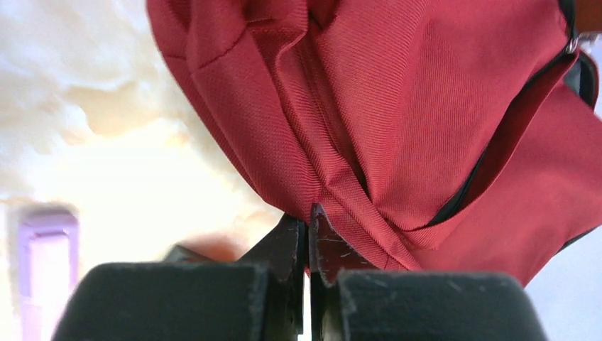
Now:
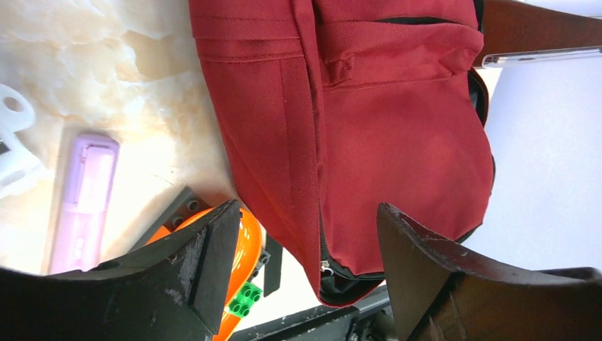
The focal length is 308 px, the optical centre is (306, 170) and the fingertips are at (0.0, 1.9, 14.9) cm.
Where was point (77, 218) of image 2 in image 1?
[35, 310]
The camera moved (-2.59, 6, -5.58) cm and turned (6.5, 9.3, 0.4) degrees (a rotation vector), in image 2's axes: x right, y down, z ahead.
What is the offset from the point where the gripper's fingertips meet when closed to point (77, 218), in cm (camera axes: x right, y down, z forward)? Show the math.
In image 1: (35, 310)
Lens distortion: small
Without the rotation = (35, 310) rotated by (-6.5, -9.3, -0.4) degrees = (-94, 390)
Disparity in y = 390 − 218 = 172 px
Pixels from centre = 390 − 170 = 220 px
Depth = (focal length × move down − pixels from centre × move ahead) / disparity = (308 × 6 − 220 × (-5.58)) / 172 = (1848 − (-1227.6)) / 172 = 3075.6 / 172 = 17.9 cm
Right of the camera ≈ -13.5 cm
Down from the camera ≈ 2.8 cm
Offset = (right, down, depth) − fingertips = (-13.5, 2.8, 17.9) − (0.0, 1.9, 14.9) = (-13.5, 0.9, 3.0) cm
Would closing now pinch that exact spot? no
